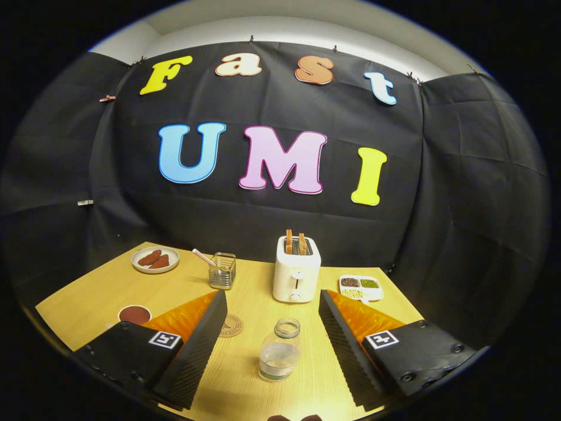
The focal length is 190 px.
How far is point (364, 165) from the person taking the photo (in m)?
0.794

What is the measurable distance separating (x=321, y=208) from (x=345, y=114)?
526 millimetres

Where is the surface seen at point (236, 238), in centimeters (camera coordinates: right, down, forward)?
(-19.1, 14.0, 80.4)

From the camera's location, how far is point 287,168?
0.766 meters

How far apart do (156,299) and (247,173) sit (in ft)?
2.040

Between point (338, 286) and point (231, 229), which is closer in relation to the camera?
point (338, 286)

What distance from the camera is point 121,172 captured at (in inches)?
28.25

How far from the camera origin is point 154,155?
707mm

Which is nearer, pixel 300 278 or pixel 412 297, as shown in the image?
pixel 300 278

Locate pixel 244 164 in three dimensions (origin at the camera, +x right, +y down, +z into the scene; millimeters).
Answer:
(-145, -218, 749)

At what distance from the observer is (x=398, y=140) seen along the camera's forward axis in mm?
790

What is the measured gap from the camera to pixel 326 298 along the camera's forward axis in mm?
121

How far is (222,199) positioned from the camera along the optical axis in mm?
766

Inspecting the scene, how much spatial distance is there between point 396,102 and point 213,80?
3.197ft

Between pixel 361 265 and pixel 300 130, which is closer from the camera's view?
pixel 300 130

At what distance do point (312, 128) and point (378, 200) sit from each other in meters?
0.483

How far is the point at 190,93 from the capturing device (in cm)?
66.9
